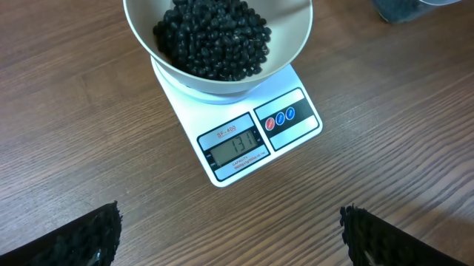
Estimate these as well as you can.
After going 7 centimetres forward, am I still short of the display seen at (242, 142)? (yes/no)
Yes
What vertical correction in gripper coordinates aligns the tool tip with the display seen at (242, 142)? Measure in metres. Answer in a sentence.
The gripper's vertical error to the display seen at (242, 142), expressed in its own frame, is 0.057 metres down.
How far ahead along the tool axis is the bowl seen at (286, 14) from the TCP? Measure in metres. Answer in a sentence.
The axial distance from the jaws to the bowl seen at (286, 14) is 0.218 metres.
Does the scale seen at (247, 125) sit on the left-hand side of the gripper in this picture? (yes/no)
No
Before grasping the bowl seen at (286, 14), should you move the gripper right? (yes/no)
Yes
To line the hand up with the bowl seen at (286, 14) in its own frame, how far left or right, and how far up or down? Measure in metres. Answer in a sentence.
In the gripper's frame, pointing the fingers straight at the bowl seen at (286, 14) calls for a shift of 0.053 metres right and 0.074 metres up.
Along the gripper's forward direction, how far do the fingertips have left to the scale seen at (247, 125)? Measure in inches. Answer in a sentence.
Along where the gripper points, the separation between its tips and the scale seen at (247, 125) is 7.1 inches.
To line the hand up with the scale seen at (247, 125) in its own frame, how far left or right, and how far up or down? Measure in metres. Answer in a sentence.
Aligning the claw with the scale seen at (247, 125) in the gripper frame takes 0.011 metres right and 0.041 metres down.
